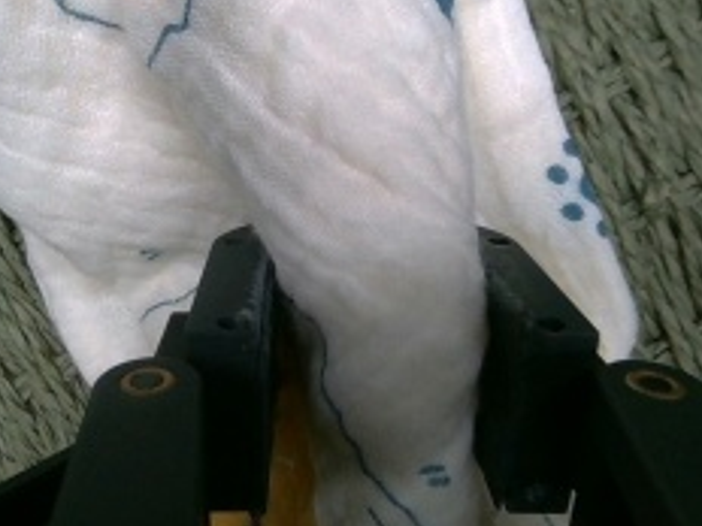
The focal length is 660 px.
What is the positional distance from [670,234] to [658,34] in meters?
0.040

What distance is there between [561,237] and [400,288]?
4.3cm

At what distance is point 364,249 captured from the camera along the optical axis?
8.2 centimetres

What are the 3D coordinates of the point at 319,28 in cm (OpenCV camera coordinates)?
(-0.4, -2.8, 7.6)

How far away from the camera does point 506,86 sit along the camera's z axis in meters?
0.107

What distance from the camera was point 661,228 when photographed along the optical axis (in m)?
0.139

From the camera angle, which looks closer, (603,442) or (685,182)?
(603,442)

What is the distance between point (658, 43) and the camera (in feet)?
0.435

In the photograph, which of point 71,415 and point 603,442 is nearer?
point 603,442

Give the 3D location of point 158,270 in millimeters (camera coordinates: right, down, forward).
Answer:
(-32, 1, 109)

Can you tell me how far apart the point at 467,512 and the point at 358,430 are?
20mm

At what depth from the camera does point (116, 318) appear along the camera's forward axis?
110 mm

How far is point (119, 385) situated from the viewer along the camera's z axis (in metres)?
0.068

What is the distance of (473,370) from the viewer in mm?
88

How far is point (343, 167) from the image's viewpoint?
0.080m

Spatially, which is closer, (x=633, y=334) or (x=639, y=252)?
(x=633, y=334)

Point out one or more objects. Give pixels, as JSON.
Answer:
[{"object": "white cloth", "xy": [298, 101]}]

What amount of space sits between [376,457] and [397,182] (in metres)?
0.037
